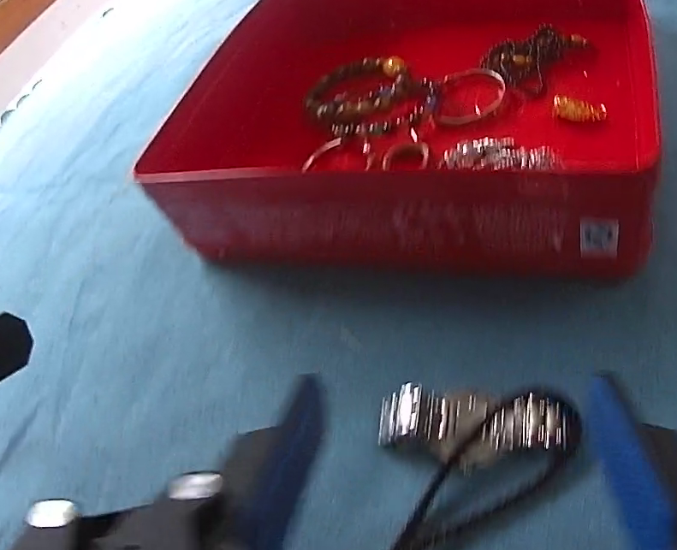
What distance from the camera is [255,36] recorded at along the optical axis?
0.337 m

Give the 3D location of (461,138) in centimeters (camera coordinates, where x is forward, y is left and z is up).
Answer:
(27.8, -6.6, 7.6)

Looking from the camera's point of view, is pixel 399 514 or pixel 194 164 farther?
pixel 194 164

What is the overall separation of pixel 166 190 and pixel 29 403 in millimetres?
180

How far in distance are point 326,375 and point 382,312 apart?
38 millimetres

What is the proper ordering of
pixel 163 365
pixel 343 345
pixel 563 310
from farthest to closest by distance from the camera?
pixel 163 365 → pixel 343 345 → pixel 563 310

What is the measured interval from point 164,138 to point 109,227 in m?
0.117

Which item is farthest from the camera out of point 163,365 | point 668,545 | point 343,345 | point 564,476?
point 163,365

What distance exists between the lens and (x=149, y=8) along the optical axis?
0.672m

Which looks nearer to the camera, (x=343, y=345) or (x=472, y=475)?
(x=472, y=475)

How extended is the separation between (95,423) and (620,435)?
26.7 cm

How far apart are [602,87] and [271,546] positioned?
11.41 inches

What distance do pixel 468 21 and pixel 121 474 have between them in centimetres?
36.6

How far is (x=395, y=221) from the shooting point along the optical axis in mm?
212

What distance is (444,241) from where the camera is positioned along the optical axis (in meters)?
0.213

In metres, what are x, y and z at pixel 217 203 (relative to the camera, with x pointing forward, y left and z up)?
(0.243, 0.058, 0.033)

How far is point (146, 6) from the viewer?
0.682 metres

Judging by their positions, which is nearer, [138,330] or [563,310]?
[563,310]

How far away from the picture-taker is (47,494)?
0.834 feet

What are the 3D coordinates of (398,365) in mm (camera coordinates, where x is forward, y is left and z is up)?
(219, -25, -38)

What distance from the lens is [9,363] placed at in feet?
0.478

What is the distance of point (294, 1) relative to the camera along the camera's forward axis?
0.368 meters

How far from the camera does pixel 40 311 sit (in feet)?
1.125
